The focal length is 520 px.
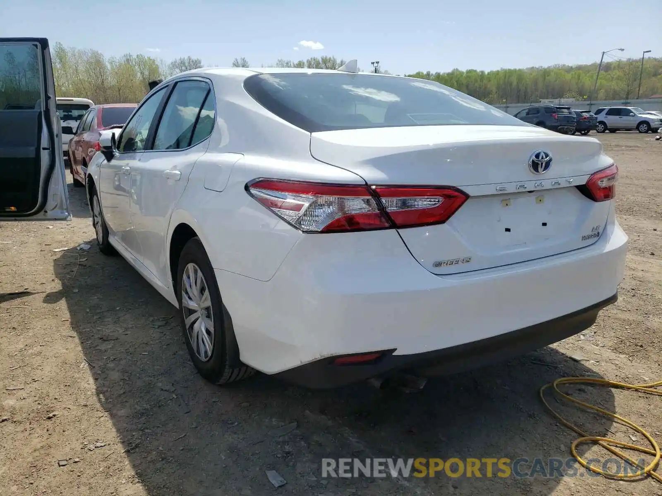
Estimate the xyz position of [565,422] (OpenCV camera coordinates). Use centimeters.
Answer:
(114, 85, 252)

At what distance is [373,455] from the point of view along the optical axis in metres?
2.31

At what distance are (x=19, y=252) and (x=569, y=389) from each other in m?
5.88

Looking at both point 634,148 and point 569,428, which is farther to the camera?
point 634,148

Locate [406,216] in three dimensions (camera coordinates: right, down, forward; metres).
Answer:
(0.28, -0.12, 1.93)

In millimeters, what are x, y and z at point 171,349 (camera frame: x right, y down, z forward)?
(-1053, 671, 3422)

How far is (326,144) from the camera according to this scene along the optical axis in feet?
6.97

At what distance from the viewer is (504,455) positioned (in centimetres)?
230

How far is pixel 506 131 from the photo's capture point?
2.42 metres

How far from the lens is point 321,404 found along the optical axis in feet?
8.97

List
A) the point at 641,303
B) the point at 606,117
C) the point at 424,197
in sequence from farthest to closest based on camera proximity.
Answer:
the point at 606,117 → the point at 641,303 → the point at 424,197

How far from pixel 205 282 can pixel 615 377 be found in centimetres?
236

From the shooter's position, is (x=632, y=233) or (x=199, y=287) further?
(x=632, y=233)

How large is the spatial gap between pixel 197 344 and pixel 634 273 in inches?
157

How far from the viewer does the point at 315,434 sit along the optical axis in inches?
97.5

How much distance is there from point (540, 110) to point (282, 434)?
32566 mm

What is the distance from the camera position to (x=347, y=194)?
191 cm

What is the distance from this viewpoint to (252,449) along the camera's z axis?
237cm

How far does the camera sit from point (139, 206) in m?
3.58

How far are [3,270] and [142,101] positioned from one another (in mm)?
2461

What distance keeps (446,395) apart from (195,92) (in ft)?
7.65

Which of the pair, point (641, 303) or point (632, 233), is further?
point (632, 233)

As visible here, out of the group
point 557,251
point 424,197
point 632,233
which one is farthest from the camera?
point 632,233
